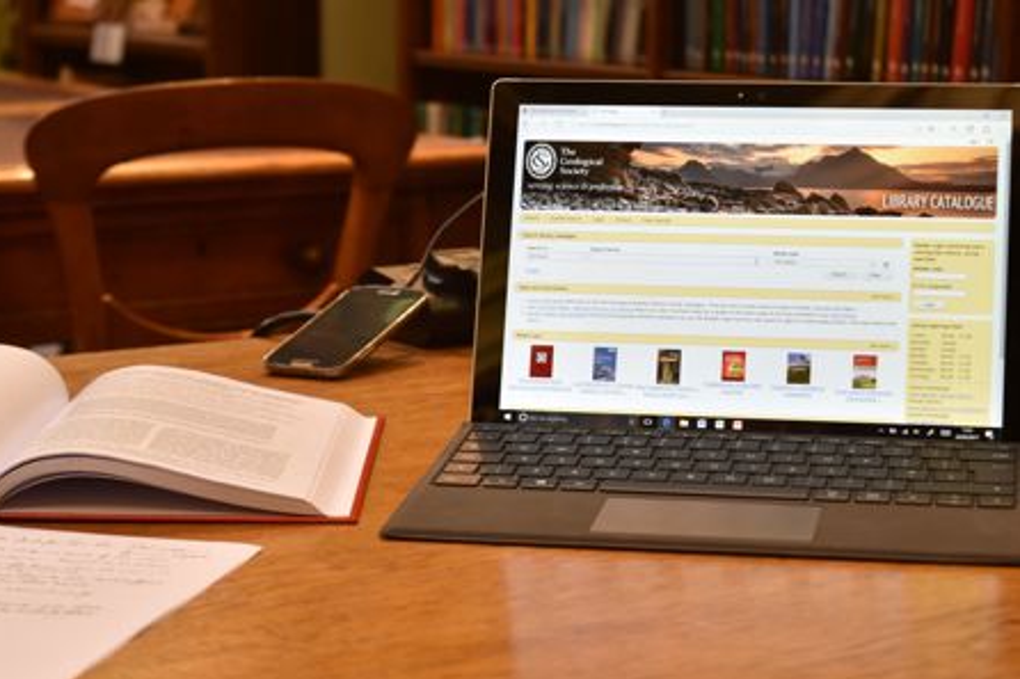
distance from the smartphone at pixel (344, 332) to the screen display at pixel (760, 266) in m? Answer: About 0.33 m
